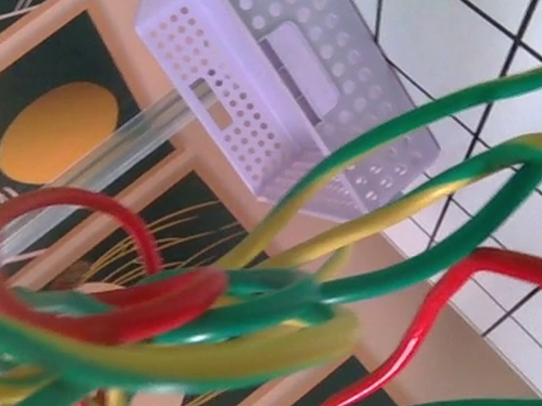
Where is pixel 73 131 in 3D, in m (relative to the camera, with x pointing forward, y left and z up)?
(0.816, 0.271, 0.098)

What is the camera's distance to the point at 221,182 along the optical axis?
870 mm

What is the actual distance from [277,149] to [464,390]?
368 mm

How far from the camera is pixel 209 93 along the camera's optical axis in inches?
28.76

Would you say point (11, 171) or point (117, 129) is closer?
point (11, 171)

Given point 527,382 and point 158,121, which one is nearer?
point 527,382

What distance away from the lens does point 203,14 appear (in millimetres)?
716

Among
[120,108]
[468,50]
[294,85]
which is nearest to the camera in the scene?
[468,50]

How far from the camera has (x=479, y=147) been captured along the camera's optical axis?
0.430 metres

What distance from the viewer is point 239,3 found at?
0.406 m

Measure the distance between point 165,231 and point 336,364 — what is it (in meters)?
0.303

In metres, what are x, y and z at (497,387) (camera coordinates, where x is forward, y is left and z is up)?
(0.712, -0.270, -0.220)

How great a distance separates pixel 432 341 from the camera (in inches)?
29.04

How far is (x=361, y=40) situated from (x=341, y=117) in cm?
5.8

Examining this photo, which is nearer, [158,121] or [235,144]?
[235,144]

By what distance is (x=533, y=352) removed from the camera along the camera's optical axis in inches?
22.76

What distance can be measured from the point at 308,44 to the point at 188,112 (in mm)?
502

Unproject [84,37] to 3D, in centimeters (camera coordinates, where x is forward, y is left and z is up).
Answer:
(71.7, 22.3, 19.6)

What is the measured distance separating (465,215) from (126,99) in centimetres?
51.7

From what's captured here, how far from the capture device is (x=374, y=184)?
0.449 metres

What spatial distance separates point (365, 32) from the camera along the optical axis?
1.469 feet

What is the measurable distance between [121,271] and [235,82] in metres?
0.308

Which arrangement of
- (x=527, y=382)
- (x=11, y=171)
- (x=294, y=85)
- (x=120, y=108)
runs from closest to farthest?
(x=294, y=85)
(x=527, y=382)
(x=11, y=171)
(x=120, y=108)
